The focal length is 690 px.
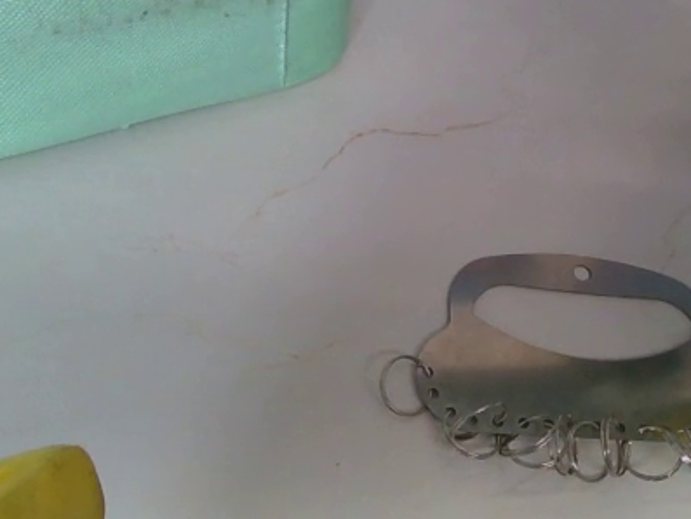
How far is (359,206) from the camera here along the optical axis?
0.30 meters

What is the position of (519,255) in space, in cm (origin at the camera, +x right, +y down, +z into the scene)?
(7.7, -0.2, 29.7)

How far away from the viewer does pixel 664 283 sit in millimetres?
298

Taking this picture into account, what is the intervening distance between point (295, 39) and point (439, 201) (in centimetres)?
9.5

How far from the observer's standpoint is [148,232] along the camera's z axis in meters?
0.28

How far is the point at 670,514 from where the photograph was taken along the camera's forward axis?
9.82 inches

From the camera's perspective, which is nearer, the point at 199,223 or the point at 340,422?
the point at 340,422

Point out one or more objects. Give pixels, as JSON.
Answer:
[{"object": "keyring", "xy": [587, 350]}]

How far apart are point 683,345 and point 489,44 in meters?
0.18

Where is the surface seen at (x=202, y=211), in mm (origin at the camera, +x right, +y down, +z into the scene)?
(-58, -20, 288)

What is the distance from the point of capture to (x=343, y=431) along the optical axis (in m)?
0.25

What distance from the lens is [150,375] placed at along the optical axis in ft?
0.84

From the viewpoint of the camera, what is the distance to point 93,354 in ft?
0.84

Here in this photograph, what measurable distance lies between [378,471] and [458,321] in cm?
6.8

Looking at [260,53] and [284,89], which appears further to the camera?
[284,89]

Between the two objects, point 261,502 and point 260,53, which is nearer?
point 261,502

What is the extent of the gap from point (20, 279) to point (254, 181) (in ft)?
0.31

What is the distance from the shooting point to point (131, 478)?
23.8 centimetres
